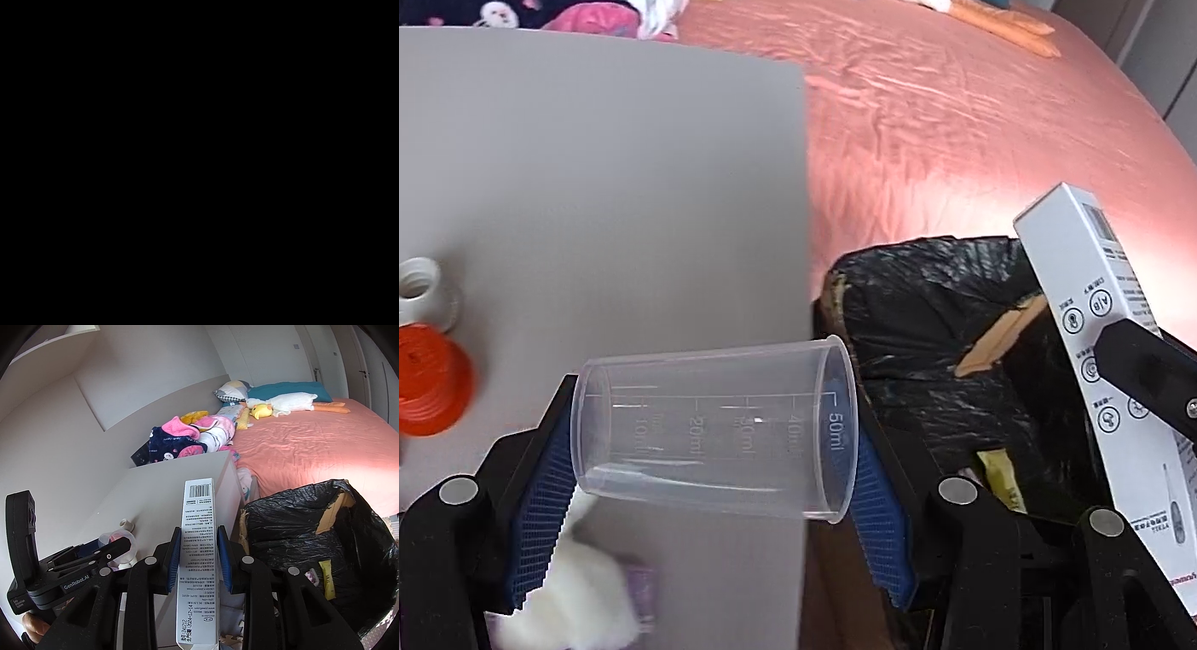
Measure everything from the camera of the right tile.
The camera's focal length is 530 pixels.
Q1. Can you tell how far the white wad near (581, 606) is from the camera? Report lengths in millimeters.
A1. 143 millimeters.

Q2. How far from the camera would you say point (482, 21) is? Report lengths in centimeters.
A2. 41.9 centimeters.

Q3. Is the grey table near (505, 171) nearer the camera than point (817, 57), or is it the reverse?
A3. The grey table near (505, 171).

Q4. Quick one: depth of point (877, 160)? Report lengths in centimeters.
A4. 86.3 centimeters.

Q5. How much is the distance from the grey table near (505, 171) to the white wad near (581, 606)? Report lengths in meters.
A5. 0.239 meters.

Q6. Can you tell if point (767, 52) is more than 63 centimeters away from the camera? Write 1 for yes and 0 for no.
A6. 1

